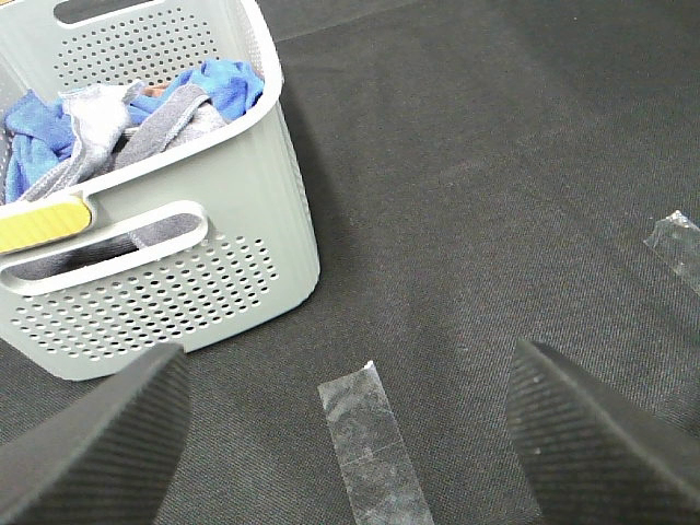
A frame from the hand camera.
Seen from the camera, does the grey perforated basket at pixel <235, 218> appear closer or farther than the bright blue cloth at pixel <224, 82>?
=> Closer.
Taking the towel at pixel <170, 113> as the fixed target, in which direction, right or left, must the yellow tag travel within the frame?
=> Right.
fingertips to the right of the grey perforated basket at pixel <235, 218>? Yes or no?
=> Yes.
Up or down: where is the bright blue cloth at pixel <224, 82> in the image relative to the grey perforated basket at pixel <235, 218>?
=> Up.
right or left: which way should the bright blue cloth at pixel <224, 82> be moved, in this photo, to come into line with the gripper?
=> Right.
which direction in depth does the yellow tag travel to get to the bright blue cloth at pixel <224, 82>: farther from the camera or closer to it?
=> Farther.
